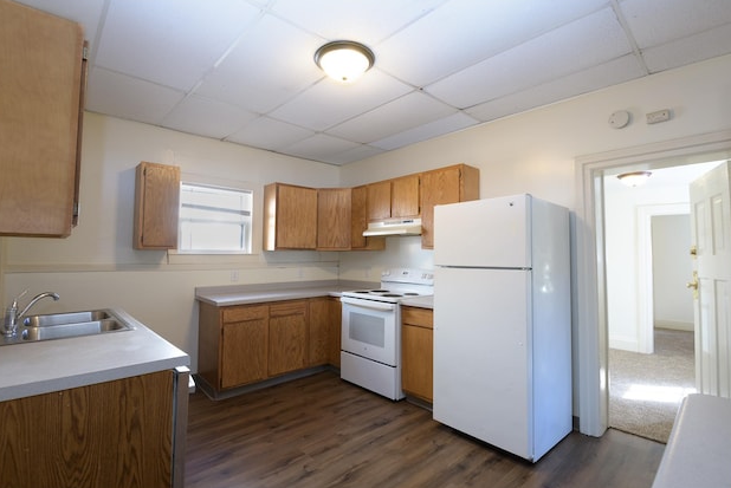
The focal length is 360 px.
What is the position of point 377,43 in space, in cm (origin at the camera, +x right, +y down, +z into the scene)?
(7, -114, 201)

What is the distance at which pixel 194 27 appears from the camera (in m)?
1.89

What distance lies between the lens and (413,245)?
3.83m

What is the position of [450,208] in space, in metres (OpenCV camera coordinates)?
(0.63, -0.26, 2.66)

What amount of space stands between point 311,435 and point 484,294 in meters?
1.57

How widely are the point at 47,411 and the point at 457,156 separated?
3.31 m

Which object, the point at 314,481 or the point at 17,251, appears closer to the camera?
the point at 314,481

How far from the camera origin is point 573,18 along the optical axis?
1814mm

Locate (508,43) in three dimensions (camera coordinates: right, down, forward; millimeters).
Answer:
(803, -1135, 2016)

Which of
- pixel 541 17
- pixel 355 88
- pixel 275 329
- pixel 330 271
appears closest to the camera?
pixel 541 17

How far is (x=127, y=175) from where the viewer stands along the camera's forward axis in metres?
3.17

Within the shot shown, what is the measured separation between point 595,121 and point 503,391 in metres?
2.03

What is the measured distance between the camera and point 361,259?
14.5ft

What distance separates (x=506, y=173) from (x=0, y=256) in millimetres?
4007

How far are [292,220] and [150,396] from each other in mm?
2732

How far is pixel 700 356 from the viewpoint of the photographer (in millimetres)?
2723

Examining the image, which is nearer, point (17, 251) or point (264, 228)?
point (17, 251)

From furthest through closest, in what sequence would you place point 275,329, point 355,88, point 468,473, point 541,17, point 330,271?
point 330,271
point 275,329
point 355,88
point 468,473
point 541,17

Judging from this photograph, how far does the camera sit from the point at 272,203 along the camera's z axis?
390 cm

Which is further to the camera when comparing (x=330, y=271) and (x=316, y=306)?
(x=330, y=271)

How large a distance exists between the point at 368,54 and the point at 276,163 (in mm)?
2338

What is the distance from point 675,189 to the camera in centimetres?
492

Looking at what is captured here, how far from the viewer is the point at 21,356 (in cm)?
141
